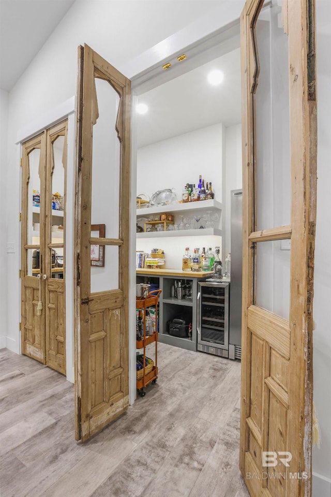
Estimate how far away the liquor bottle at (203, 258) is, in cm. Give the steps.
Opposite edges: (203, 247), (203, 270)
Real size ≈ 35.1 cm
Apparent size = 270 - 247 = 23 px
Focal length ≈ 240 px
Depth = focal length * real size / apparent size = 240 * 35.1 / 23 = 366.3 cm
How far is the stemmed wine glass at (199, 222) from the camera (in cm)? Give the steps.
Opposite edges: (197, 215), (200, 228)
Real size ≈ 21.4 cm
Apparent size = sqrt((200 - 197)^2 + (228 - 215)^2) = 13 px
Depth = focal length * real size / apparent size = 240 * 21.4 / 13 = 395.1 cm
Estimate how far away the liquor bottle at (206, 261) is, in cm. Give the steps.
Opposite edges: (204, 251), (205, 271)
Real size ≈ 28.6 cm
Apparent size = sqrt((205 - 204)^2 + (271 - 251)^2) = 20 px
Depth = focal length * real size / apparent size = 240 * 28.6 / 20 = 343.2 cm
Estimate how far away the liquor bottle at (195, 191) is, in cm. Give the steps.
Opposite edges: (194, 184), (193, 201)
Real size ≈ 27.2 cm
Apparent size = sqrt((194 - 193)^2 + (201 - 184)^2) = 17 px
Depth = focal length * real size / apparent size = 240 * 27.2 / 17 = 384.0 cm
